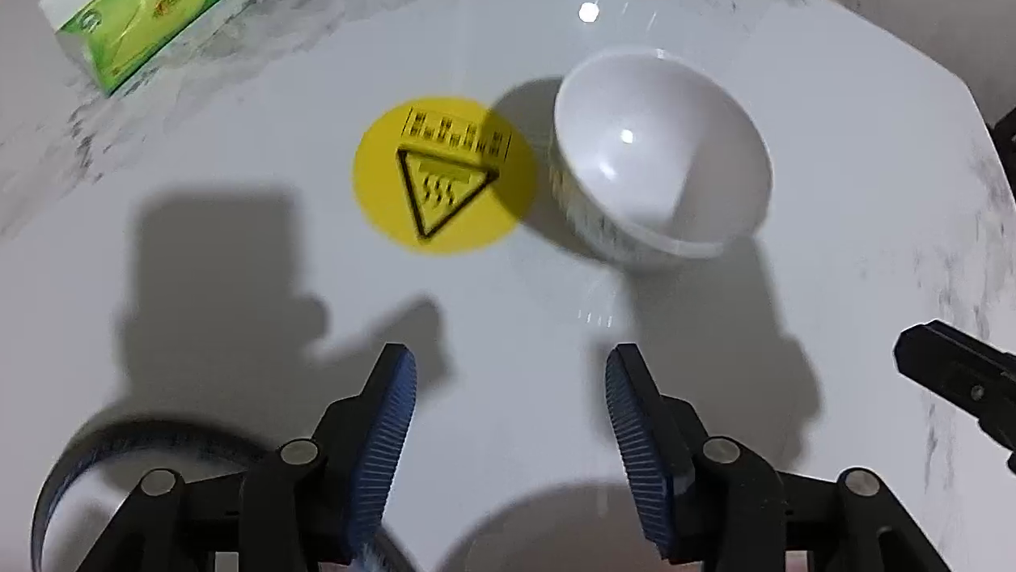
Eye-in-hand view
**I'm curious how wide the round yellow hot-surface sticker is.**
0.099m

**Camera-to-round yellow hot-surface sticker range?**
0.260m

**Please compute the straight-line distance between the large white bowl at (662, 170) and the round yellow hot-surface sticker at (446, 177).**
0.128m

